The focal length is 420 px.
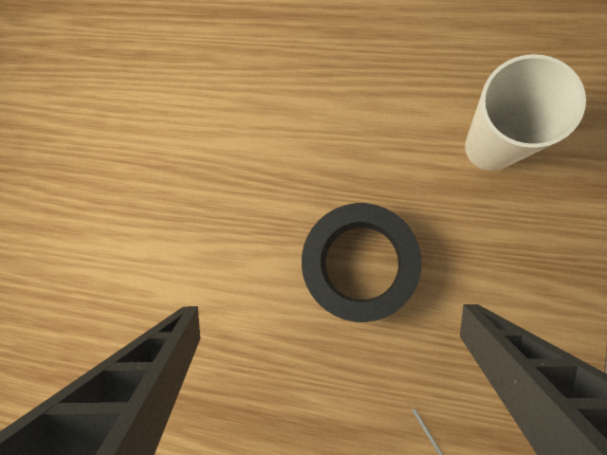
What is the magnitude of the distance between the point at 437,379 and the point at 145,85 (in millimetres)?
471

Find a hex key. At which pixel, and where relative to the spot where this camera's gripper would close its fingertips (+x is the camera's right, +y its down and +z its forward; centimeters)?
(427,431), offset (11.2, 16.9, 27.2)

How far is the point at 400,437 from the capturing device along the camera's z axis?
0.416 m

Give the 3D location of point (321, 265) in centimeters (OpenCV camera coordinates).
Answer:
(1.8, 3.8, 41.3)

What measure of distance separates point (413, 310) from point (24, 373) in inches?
17.89

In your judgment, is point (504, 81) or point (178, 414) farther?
point (178, 414)

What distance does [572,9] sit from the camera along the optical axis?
43.8 centimetres

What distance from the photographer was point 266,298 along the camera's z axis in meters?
0.455

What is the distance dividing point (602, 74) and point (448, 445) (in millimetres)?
404

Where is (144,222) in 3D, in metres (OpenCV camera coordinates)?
(-0.186, -0.006, 0.489)

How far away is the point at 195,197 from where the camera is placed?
0.482 meters

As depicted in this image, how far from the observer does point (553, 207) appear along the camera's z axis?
1.371ft

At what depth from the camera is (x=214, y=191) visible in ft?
1.573

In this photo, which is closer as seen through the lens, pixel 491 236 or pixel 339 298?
pixel 339 298

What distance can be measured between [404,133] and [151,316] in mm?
348

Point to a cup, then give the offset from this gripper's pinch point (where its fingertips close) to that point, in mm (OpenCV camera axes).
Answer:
(524,111), offset (199, -140, 255)

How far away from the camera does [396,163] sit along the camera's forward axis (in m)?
0.449

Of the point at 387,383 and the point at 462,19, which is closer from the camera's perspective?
the point at 387,383

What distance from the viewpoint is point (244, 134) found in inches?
18.97
